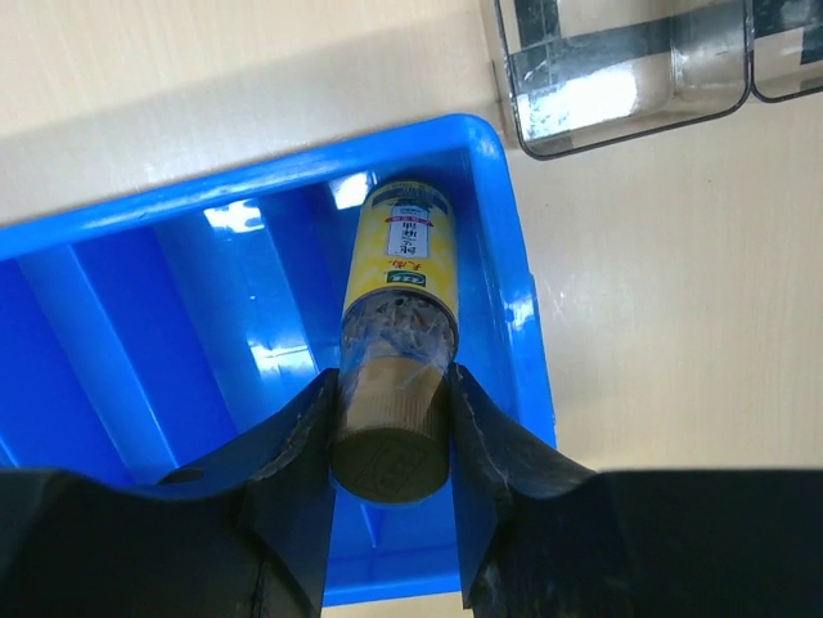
[INFO] lateral correction for the blue bin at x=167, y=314: left
